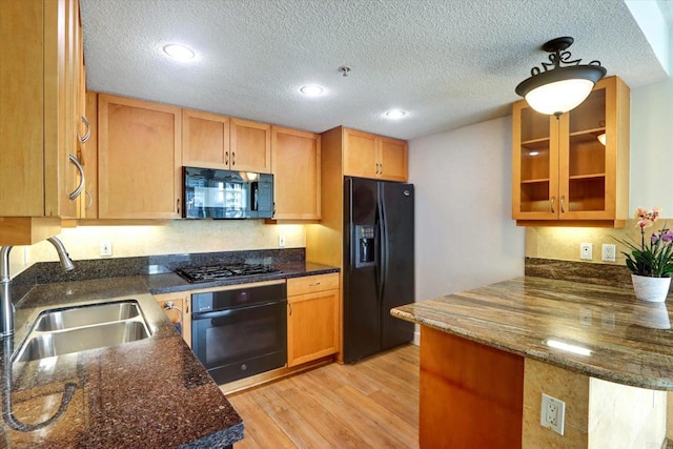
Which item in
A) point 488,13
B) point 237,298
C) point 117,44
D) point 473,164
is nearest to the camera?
point 488,13

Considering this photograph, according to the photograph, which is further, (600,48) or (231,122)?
(231,122)

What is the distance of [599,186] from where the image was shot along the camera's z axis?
6.72ft

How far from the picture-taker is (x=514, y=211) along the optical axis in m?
2.35

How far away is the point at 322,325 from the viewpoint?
9.59 feet

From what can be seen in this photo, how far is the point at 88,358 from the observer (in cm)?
109

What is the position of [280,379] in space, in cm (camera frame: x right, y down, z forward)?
(-47, 130, 274)

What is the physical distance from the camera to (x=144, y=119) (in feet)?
7.71

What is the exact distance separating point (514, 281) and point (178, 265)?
8.66ft

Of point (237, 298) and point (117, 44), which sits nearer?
point (117, 44)

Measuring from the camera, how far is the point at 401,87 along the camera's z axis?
2100 millimetres

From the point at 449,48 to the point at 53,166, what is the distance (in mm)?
1664

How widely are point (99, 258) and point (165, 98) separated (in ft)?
4.20

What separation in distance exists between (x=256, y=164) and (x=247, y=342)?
1.47m

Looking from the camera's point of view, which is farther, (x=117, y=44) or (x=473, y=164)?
(x=473, y=164)

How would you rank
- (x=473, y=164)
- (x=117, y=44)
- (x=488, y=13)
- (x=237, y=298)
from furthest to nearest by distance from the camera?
(x=473, y=164)
(x=237, y=298)
(x=117, y=44)
(x=488, y=13)

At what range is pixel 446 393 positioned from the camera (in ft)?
5.23

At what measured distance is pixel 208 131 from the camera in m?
2.62

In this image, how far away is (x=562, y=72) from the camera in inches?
58.0

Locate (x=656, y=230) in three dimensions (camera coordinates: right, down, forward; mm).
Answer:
(1926, 38, 1966)

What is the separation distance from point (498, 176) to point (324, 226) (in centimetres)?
161

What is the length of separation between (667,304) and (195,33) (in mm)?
2690

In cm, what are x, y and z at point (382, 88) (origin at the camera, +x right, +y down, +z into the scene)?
(30, -88, 212)
